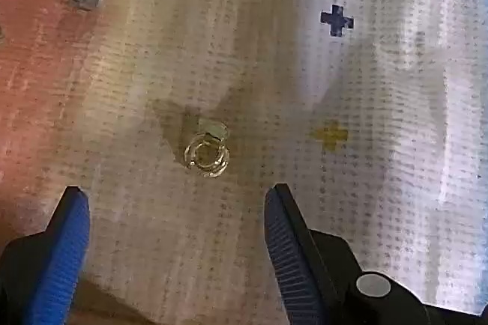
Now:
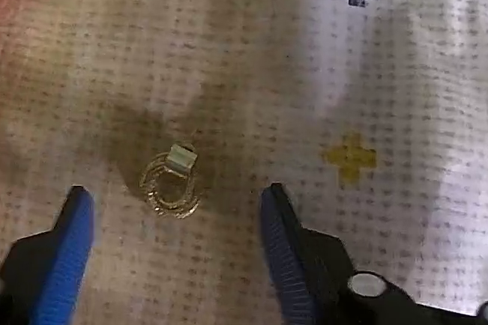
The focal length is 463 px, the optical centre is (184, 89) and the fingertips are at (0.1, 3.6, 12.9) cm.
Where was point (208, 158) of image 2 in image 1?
[232, 137]
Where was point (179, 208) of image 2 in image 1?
[213, 169]
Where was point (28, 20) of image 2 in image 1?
[100, 40]
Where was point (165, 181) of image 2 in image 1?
[204, 150]
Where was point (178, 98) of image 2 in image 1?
[211, 97]
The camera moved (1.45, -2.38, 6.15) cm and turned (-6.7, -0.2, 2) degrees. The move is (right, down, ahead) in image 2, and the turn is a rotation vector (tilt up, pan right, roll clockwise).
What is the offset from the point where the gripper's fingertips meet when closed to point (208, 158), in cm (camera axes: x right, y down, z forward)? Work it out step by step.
In image 1: (232, 137)
Lens distortion: small
Without the rotation = (232, 137) rotated by (6.7, 0.2, -2) degrees = (234, 81)
Shift in y = 81 - 158 = -77 px
Pixels from centre = 81 - 89 = -8 px
Depth = (focal length * move down - pixels from centre * move ahead) / shift = (463 * (-2.38) - (-8) * 6.15) / (-77) = (-1101.94 - (-49.2)) / (-77) = -1052.74 / (-77) = 13.7 cm
Right of the camera = (x - centre x) * depth / focal length = (208 - 184) * 13.7 / 463 = 0.7 cm
Down from the camera = (y - centre y) * depth / focal length = (158 - 89) * 13.7 / 463 = 2.0 cm
Offset = (right, down, depth) - fingertips = (0.7, 2.0, 13.7) - (0.1, 3.6, 12.9) = (0.6, -1.6, 0.8) cm
Is that point where the fingertips would close? maybe
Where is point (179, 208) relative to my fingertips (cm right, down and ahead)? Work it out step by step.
In image 1: (213, 169)
Lens distortion: small
Without the rotation = (213, 169) rotated by (6.7, 0.2, -2) degrees = (216, 113)
Shift in y = 113 - 208 = -95 px
Pixels from centre = 113 - 89 = 24 px
Depth = (focal length * move down - pixels from centre * move ahead) / shift = (463 * (-2.38) - 24 * 6.15) / (-95) = (-1101.94 - 147.6) / (-95) = -1249.54 / (-95) = 13.2 cm
Right of the camera = (x - centre x) * depth / focal length = (179 - 184) * 13.2 / 463 = -0.1 cm
Down from the camera = (y - centre y) * depth / focal length = (208 - 89) * 13.2 / 463 = 3.4 cm
Offset = (right, down, depth) - fingertips = (-0.1, 3.4, 13.2) - (0.1, 3.6, 12.9) = (-0.2, -0.2, 0.3) cm
Is that point where the fingertips would close? yes
